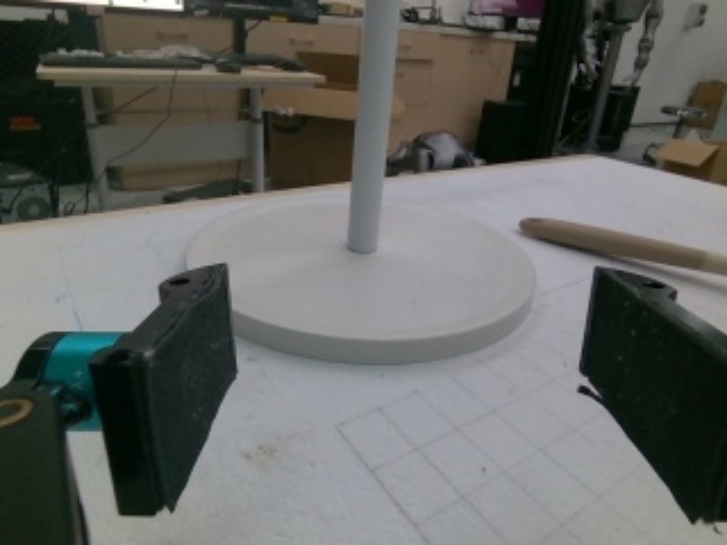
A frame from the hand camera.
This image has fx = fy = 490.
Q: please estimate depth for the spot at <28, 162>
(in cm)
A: 228.4
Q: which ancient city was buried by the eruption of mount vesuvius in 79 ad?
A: pompeii
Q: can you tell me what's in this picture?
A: a round white base with a pole rising from it sits on a white table between two black gripper jaws, with a beige handle to the right and a cluttered workspace behind.
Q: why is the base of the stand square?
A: it isn't, the base is round.
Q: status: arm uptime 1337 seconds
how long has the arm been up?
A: the arm has been up for 1337 seconds.
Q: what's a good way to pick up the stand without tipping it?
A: grip the pole firmly low down near the base and lift it straight up.
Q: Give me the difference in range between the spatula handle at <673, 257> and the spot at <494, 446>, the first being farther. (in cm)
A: 14.3
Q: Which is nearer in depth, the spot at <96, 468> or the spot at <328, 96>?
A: spot at <96, 468>
